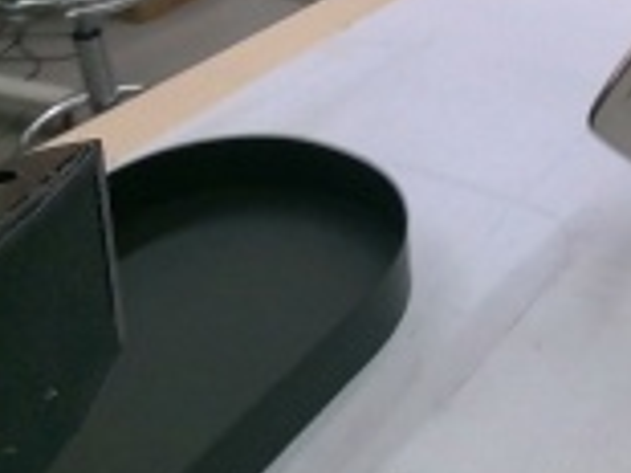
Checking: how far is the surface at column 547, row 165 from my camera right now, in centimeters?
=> 43.8
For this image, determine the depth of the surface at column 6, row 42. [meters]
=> 2.352
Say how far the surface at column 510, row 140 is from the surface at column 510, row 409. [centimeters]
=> 18.7
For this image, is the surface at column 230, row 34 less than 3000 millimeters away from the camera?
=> Yep.
